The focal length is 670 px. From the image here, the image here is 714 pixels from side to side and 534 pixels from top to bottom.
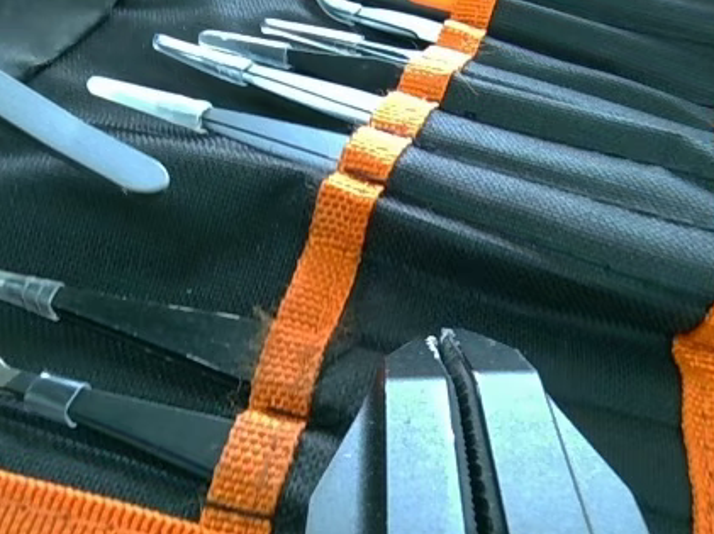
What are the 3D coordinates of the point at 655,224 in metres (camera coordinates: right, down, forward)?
(0.052, -0.007, 0.116)

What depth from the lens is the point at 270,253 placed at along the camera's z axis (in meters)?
0.118

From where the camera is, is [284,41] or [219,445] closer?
[219,445]

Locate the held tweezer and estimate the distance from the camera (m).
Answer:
(4,94), 0.122 m

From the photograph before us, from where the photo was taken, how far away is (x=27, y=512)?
9.2 cm

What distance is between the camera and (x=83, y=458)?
9.9cm

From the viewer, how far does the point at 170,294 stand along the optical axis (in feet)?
0.378

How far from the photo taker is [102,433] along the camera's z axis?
0.100 metres

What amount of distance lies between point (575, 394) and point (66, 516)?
0.261 ft

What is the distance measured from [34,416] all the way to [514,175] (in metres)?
0.089

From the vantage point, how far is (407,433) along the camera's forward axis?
0.068 metres

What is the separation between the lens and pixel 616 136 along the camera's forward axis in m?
0.133

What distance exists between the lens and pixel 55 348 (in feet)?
0.356

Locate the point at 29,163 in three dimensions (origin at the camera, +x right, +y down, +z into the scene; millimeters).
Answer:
(-60, -19, 126)

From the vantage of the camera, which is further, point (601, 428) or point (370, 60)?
point (370, 60)

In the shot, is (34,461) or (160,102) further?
(160,102)

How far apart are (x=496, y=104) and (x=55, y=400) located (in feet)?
0.328

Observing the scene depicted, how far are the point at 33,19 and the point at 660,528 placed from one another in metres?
0.163
